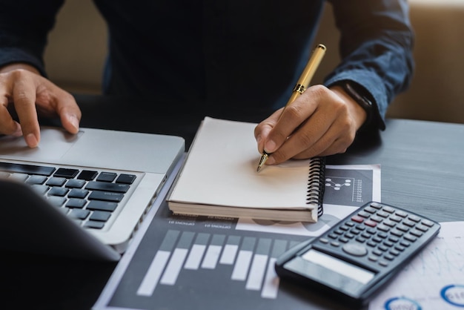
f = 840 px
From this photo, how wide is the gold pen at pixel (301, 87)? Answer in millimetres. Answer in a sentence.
For the gold pen at pixel (301, 87), the width is 10 mm.

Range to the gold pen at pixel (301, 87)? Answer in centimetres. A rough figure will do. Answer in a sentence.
From the lens, the gold pen at pixel (301, 87) is about 83 cm away.

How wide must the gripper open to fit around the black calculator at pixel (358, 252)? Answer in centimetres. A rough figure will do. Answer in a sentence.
The black calculator at pixel (358, 252) measures 6 cm across.

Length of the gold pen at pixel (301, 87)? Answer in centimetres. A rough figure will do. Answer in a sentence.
The maximum extent of the gold pen at pixel (301, 87) is roughly 14 cm.

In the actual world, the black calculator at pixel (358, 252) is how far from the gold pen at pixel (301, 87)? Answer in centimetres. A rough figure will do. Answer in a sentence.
The segment joining the black calculator at pixel (358, 252) and the gold pen at pixel (301, 87) has a length of 23 cm.

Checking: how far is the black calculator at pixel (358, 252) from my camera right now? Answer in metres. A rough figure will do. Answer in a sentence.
Seen from the camera, the black calculator at pixel (358, 252) lies at a depth of 0.66 m.

